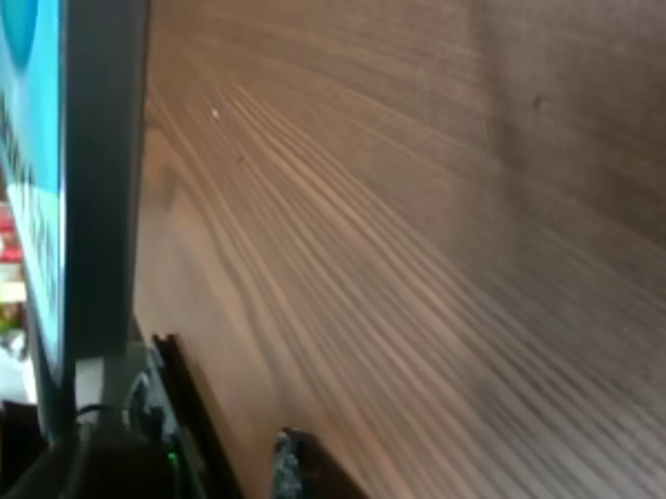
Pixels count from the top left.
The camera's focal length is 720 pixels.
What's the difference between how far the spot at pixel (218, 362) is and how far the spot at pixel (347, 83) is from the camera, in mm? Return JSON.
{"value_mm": 147}

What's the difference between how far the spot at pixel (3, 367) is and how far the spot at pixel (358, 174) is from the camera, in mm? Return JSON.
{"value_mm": 1998}

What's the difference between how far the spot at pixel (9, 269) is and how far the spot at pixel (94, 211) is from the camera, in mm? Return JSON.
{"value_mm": 2169}

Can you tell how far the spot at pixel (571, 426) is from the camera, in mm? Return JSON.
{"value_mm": 243}

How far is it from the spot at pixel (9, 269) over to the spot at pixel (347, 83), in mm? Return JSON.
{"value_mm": 2149}

